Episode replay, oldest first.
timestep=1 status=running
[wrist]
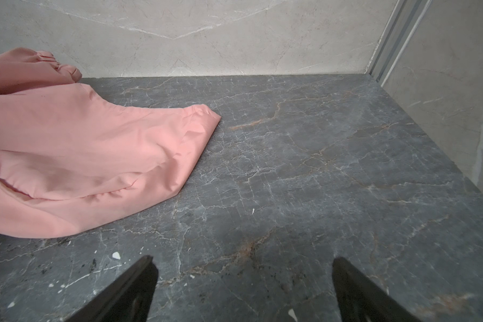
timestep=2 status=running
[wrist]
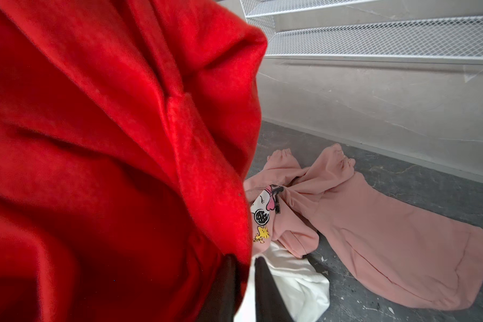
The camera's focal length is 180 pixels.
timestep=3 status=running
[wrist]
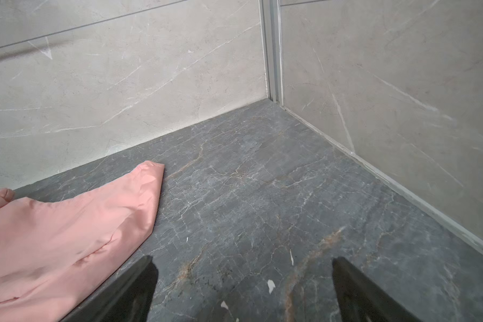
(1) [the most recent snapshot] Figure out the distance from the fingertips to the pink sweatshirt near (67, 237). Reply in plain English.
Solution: About 30.1 cm from the pink sweatshirt near (67, 237).
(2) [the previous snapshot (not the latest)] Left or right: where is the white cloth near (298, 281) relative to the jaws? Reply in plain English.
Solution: Looks like right.
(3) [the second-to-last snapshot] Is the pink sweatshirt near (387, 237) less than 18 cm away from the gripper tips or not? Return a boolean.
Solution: false
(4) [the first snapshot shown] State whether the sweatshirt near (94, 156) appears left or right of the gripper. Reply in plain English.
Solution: Going by the photo, left.
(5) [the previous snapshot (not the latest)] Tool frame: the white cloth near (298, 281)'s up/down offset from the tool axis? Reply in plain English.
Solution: 25.8 cm down.
